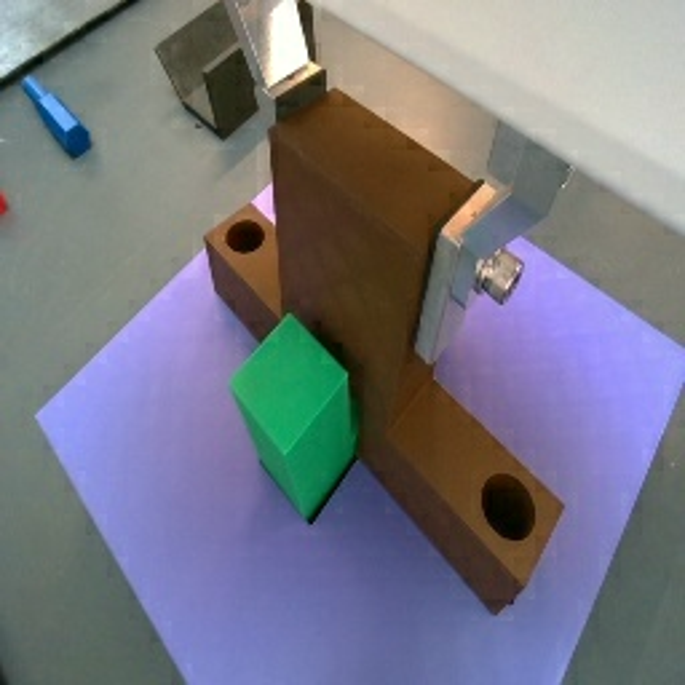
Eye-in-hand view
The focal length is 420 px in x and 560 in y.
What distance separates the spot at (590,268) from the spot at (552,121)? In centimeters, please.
26.9 cm
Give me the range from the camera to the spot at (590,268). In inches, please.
11.4 in
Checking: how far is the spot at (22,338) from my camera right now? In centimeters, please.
29.7 cm
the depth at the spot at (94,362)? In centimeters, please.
21.8 cm
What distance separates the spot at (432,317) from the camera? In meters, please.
0.125 m
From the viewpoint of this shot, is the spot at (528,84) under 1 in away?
no
